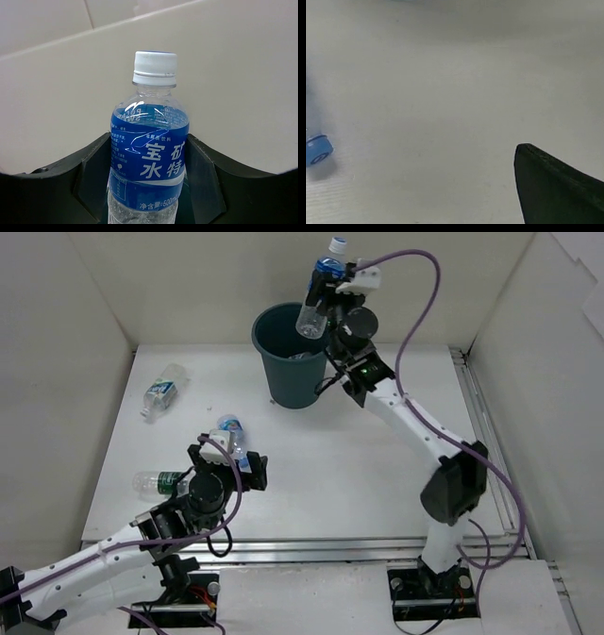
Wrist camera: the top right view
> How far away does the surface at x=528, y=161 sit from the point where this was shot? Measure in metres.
0.136
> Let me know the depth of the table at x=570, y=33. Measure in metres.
0.531
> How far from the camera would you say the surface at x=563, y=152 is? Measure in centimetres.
43.7
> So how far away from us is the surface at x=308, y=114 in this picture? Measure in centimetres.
34.5
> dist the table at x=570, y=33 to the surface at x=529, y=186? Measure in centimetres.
43.8
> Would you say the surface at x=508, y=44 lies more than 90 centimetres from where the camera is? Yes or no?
No
